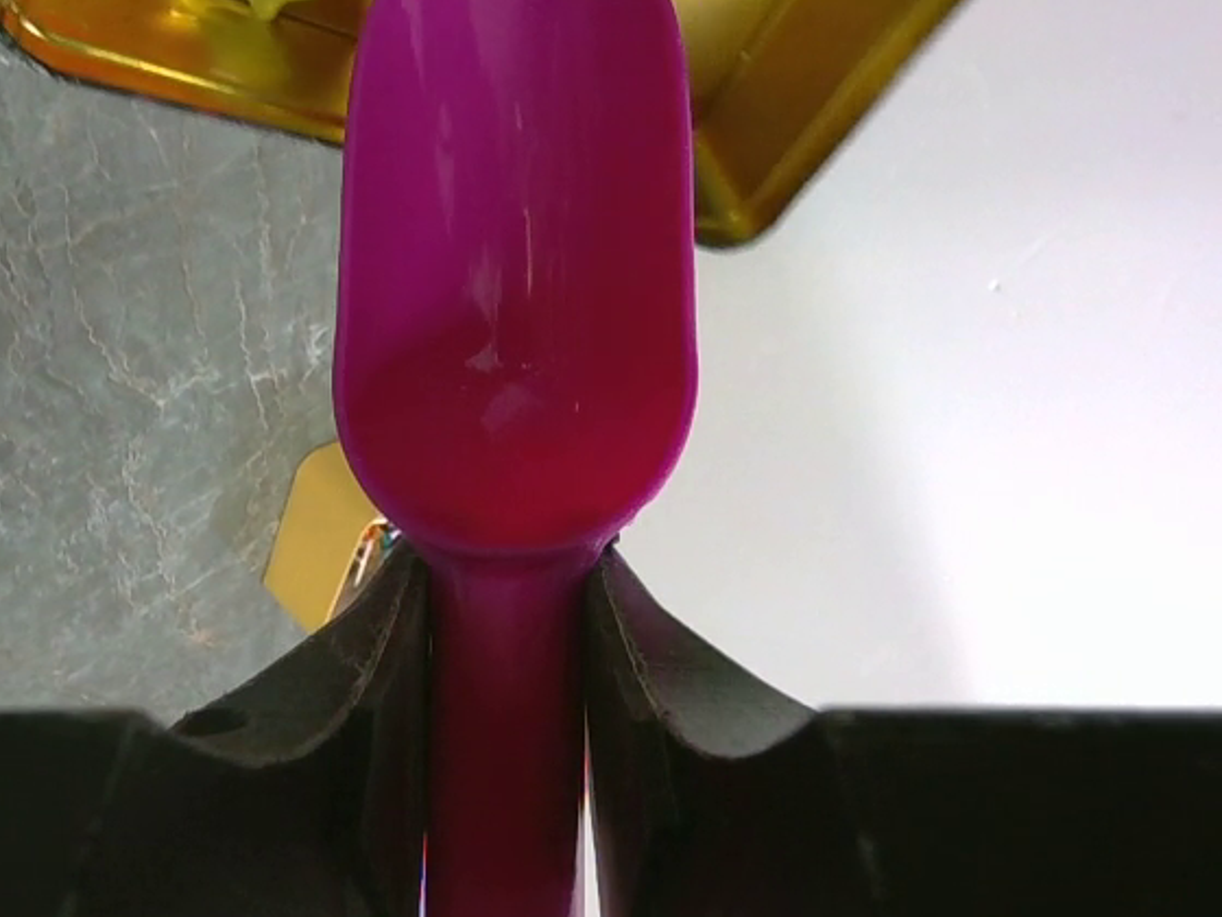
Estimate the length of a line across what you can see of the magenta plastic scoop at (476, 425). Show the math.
Actual size: about 5.1 cm
Edge pixels: (339, 425), (688, 425)
Apparent size = 688 - 339 = 349 px
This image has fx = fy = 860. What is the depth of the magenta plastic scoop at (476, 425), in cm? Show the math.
Distance = focal length * actual size / apparent size = 860 * 5.1 / 349 = 12.6 cm
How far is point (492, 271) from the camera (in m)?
0.123
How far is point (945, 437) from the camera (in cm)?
53.2
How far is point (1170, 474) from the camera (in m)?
0.465
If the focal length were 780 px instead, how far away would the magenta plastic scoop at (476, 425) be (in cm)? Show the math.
Distance = focal length * actual size / apparent size = 780 * 5.1 / 349 = 11.4 cm
